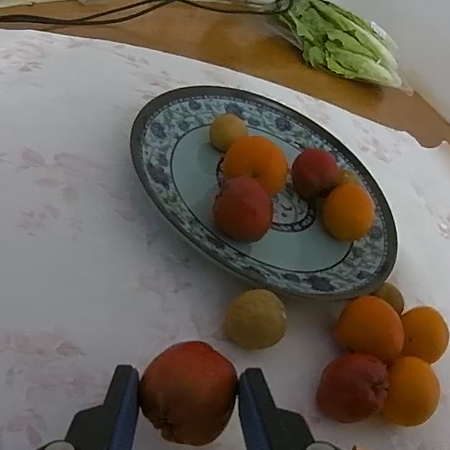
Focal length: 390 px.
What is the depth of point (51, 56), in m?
0.27
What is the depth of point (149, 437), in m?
0.14
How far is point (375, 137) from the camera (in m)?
0.35
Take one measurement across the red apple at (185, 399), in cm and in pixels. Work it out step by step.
Physical span ≈ 3.4 cm
Endpoints: (178, 444), (196, 341)
Apparent span = sqrt((196 - 178)^2 + (444 - 341)^2) = 105 px
